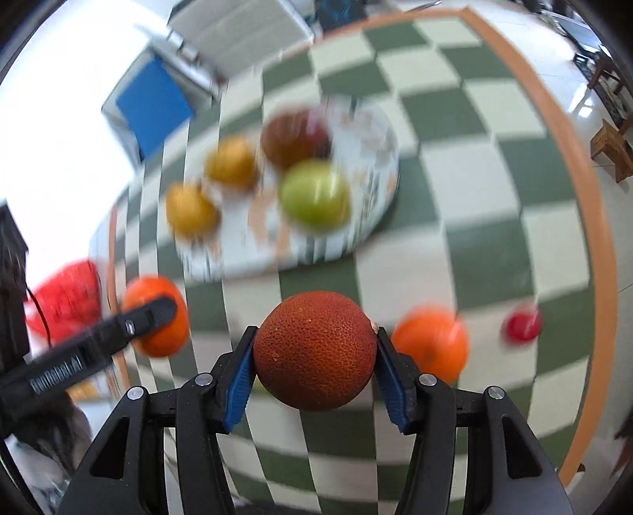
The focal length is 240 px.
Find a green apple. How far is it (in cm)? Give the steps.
Position in the image: (313, 192)
Endpoints: (278, 194), (349, 194)
Span in pixels = 349 − 278 = 71 px
True span ≈ 5.4 cm
Depth = focal length × true span / span in pixels = 240 × 5.4 / 71 = 18.3 cm
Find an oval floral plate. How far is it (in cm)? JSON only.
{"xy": [256, 238], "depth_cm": 24.7}
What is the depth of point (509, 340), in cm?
14.8
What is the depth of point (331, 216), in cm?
17.6
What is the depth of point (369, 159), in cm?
19.6
